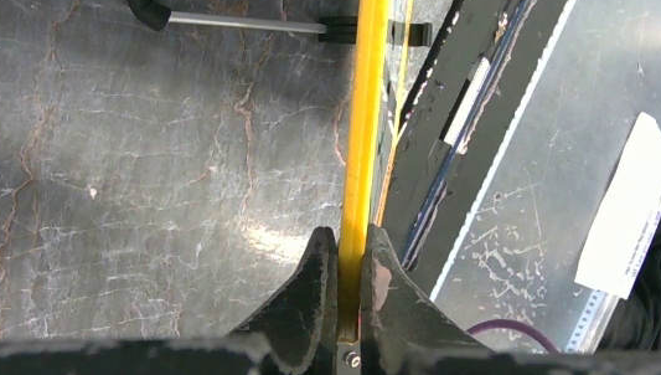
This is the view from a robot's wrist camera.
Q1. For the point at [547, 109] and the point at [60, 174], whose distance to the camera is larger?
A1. the point at [547, 109]

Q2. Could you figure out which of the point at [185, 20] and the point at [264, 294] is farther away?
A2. the point at [264, 294]

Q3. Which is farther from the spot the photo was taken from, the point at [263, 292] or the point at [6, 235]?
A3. the point at [263, 292]

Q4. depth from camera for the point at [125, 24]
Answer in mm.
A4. 229 millimeters

